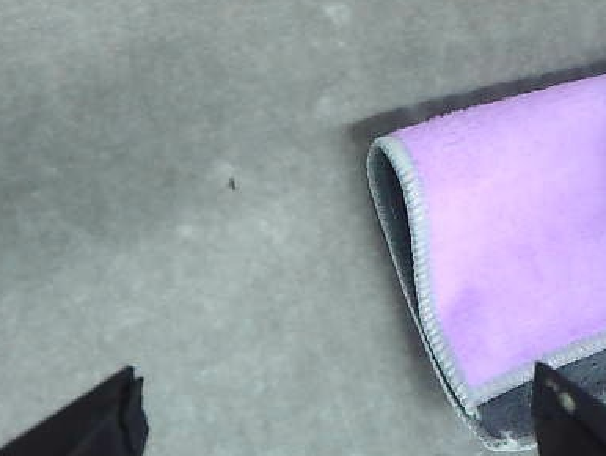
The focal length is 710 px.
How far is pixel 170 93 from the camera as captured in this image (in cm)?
23.0

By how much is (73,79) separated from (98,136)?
18mm

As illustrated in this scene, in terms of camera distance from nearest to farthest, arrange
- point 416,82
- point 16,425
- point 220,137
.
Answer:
point 16,425
point 220,137
point 416,82

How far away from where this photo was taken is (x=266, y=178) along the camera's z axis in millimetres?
239

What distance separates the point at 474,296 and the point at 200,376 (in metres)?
0.10

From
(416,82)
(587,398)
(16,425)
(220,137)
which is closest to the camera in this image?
(587,398)

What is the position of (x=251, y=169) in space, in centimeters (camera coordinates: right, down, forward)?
(-1.7, -2.0, 23.7)

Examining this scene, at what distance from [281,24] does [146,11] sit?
44 mm

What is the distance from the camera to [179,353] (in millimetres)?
229

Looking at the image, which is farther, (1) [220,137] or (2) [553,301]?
(2) [553,301]

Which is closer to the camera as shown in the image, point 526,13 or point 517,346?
point 517,346

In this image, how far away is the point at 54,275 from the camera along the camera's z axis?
21.8 cm

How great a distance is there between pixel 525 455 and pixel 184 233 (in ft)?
0.50

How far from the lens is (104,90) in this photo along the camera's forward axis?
223 millimetres

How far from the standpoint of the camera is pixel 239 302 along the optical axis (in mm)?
235

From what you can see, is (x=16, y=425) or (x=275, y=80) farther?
(x=275, y=80)

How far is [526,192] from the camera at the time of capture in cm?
25.2

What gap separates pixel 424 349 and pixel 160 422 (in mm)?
94

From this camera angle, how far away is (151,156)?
0.23 metres

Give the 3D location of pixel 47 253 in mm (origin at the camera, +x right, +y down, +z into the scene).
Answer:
(-76, 8, 217)

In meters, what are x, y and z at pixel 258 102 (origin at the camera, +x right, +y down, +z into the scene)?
(-0.015, -0.042, 0.238)

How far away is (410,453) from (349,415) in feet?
0.09

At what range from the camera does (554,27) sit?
10.88 inches
